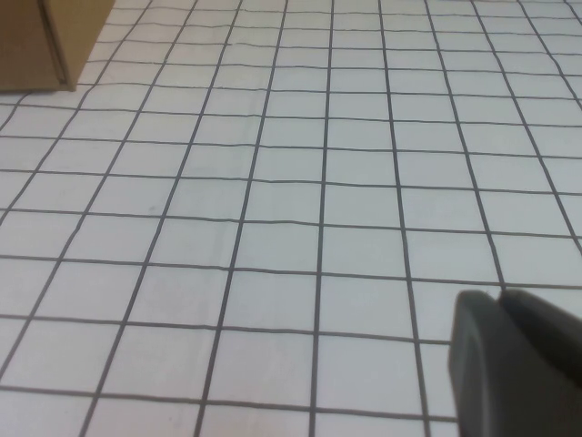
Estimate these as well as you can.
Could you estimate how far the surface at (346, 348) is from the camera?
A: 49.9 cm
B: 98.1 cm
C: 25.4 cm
C

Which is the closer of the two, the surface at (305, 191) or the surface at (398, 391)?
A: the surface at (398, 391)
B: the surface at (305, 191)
A

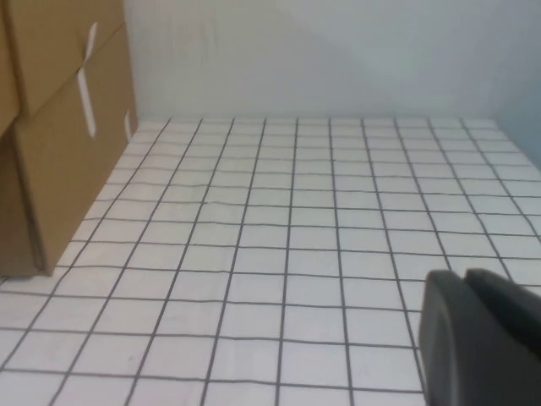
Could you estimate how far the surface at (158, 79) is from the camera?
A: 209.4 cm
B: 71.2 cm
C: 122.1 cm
B

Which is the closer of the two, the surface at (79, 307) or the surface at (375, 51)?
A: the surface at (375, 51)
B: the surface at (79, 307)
B

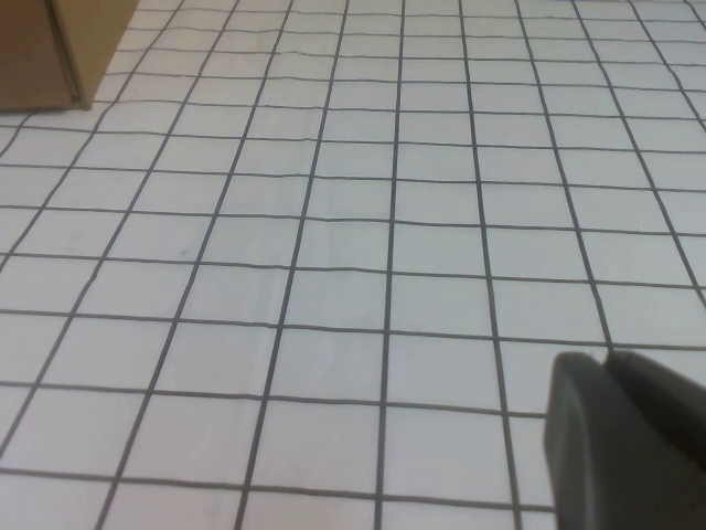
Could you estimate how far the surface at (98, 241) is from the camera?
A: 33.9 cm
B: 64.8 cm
A

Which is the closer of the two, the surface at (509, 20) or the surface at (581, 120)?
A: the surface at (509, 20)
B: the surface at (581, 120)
B

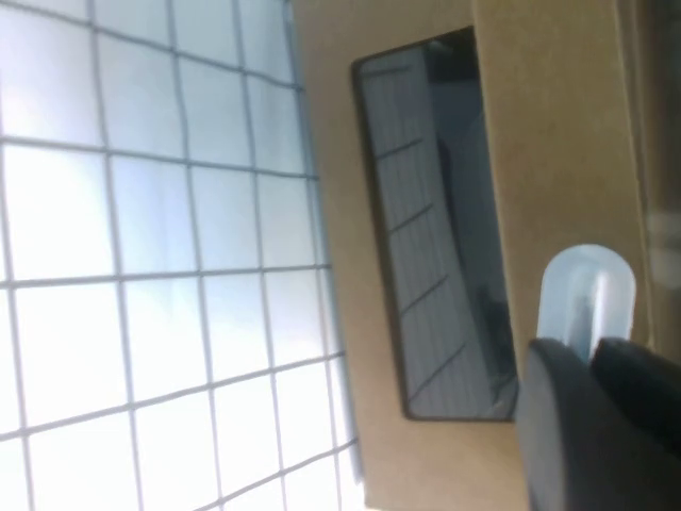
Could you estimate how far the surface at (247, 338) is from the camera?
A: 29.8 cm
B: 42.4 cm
A

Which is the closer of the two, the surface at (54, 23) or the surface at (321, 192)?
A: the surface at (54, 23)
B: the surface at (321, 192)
A

